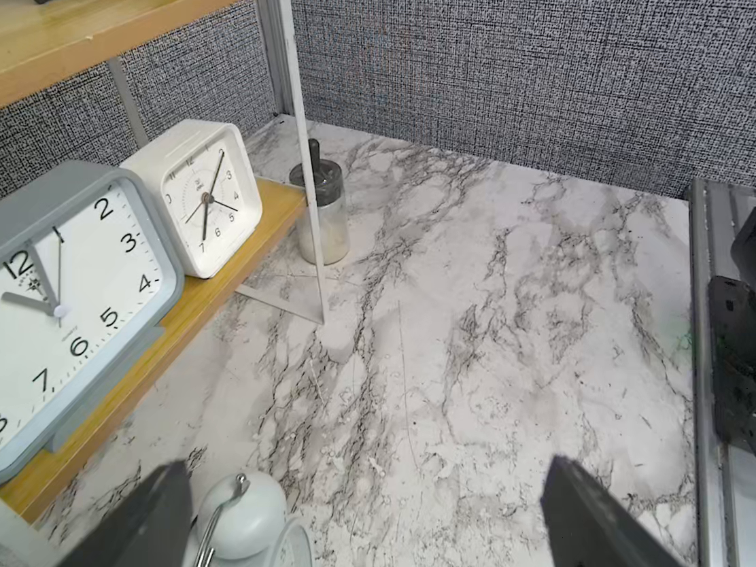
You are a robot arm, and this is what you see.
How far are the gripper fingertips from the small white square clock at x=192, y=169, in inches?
Approximately 10.1 inches
